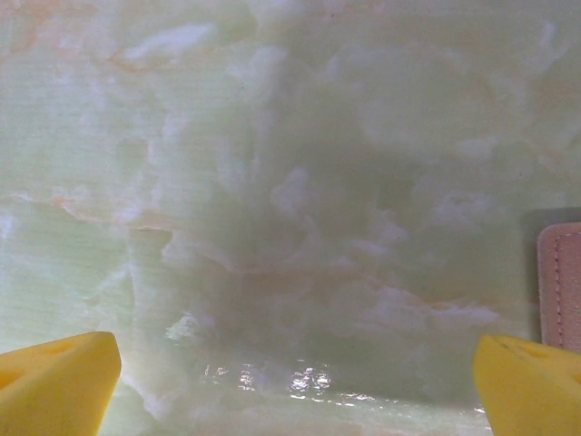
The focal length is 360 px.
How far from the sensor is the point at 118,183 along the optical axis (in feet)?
0.389

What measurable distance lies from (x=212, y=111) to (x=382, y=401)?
0.346 feet

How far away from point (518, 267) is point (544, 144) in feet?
0.117

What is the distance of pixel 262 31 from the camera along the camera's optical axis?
110 mm

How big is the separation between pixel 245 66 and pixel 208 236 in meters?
0.055

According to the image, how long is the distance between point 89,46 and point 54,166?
42 millimetres

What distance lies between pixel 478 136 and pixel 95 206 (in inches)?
4.86

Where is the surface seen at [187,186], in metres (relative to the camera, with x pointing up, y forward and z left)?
(0.010, 0.115, 0.033)

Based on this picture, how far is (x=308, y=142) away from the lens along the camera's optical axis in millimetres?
109

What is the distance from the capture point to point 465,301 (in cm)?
10.5

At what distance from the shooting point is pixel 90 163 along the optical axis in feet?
0.392

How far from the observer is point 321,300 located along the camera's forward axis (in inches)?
4.37

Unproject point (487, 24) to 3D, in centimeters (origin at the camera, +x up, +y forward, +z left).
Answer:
(5.5, 10.1, -5.6)

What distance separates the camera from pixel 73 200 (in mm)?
121

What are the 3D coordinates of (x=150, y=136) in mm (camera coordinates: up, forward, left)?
(26, 116, 46)

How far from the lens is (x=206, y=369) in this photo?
117mm

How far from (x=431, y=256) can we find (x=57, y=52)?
0.456ft

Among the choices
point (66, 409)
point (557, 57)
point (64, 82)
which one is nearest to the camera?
point (66, 409)

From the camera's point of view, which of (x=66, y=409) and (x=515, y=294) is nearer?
(x=66, y=409)

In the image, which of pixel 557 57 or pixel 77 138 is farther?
pixel 77 138

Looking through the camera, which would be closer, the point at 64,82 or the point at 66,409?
the point at 66,409

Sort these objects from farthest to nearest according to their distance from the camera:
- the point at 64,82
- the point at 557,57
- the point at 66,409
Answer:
1. the point at 64,82
2. the point at 557,57
3. the point at 66,409

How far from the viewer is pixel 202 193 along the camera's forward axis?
4.51 inches
